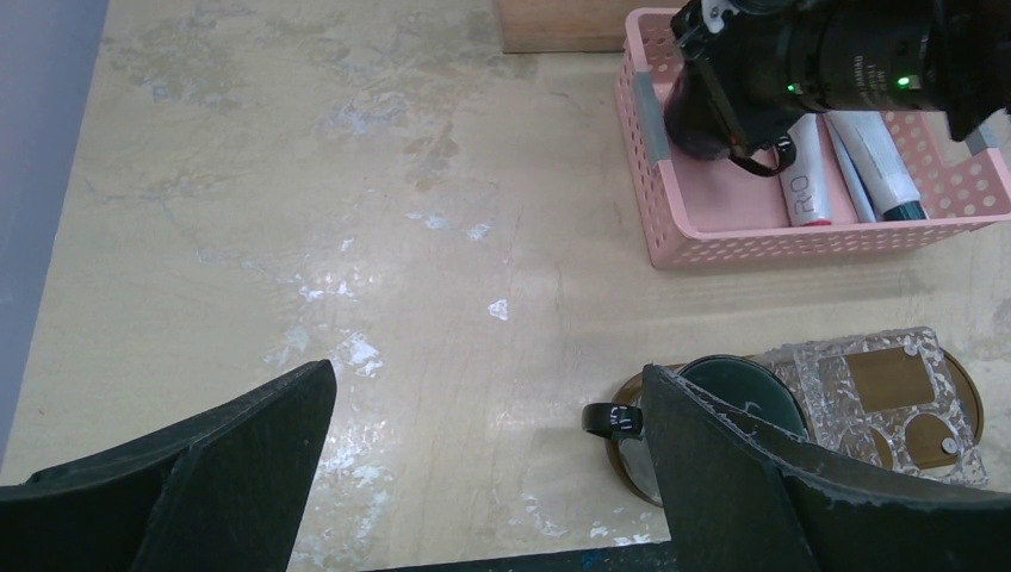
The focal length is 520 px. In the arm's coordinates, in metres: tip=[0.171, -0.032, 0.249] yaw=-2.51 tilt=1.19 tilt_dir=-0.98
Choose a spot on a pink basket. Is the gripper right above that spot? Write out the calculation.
Pink basket: at (711, 207)
Going straight down, the gripper lands at: (468, 435)
Offset right in the image ~ 0.212 m
Offset up in the image ~ 0.199 m
Image right, in the arm's axes = (cos(yaw), sin(yaw)) = (cos(-2.51), sin(-2.51)) = (-0.807, -0.590)
Image up, in the arm's axes = (-sin(yaw), cos(yaw)) = (0.590, -0.807)
Move = offset right * image right + offset up * image up = 0.212 * (-0.807, -0.590) + 0.199 * (0.590, -0.807) = (-0.054, -0.286) m
New position = tip + move = (0.171, -0.032) + (-0.054, -0.286) = (0.117, -0.318) m
Distance to move = sqrt((-0.054)**2 + (-0.286)**2) = 0.291 m
Lined up (within 0.02 m)? 0.291 >= 0.02, so no
